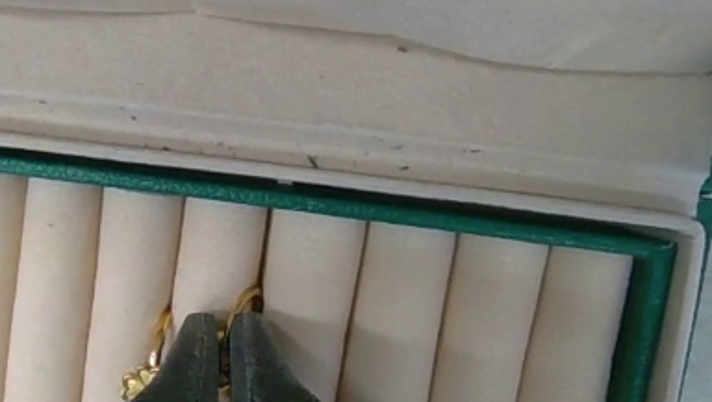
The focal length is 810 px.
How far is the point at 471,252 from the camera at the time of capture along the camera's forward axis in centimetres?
14.6

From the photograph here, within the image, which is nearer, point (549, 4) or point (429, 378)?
point (549, 4)

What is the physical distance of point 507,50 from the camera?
13.3 centimetres

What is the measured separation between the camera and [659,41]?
5.11 inches

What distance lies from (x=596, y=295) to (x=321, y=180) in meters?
0.05

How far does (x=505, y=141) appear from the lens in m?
0.14

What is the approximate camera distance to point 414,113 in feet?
0.46

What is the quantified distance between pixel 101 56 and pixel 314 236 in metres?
0.05

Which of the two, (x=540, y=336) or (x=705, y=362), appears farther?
(x=705, y=362)

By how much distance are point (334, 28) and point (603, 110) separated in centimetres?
4.6

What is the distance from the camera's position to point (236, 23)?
0.451 ft

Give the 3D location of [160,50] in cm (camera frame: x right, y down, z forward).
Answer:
(-3.4, -2.6, 13.7)

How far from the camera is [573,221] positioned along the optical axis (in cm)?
14.5

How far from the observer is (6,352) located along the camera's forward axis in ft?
0.47

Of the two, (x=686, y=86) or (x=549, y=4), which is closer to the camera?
(x=549, y=4)

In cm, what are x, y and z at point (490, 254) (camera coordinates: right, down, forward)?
(2.3, 1.0, 14.5)

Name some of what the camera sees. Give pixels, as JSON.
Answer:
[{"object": "small gold ring", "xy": [147, 367]}]
